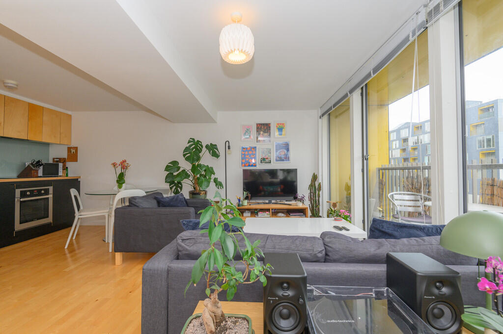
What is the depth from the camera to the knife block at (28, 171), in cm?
360.6
